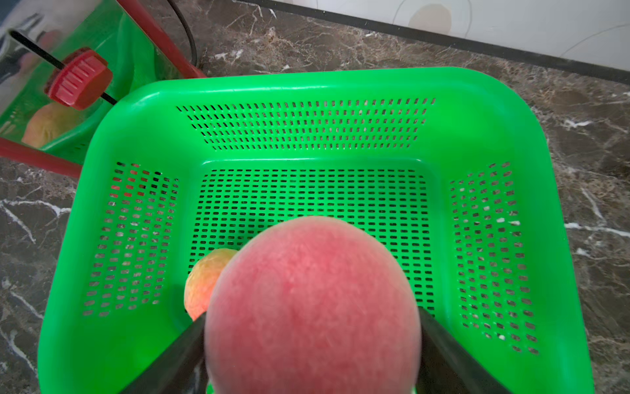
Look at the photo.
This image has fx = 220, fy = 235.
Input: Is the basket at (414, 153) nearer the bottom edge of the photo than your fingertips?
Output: no
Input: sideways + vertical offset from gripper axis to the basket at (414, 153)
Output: right by 11.4 centimeters and up by 1.4 centimeters
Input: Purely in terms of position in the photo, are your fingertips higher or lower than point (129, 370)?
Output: higher
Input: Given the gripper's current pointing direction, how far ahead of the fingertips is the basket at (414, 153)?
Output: approx. 18.7 centimeters
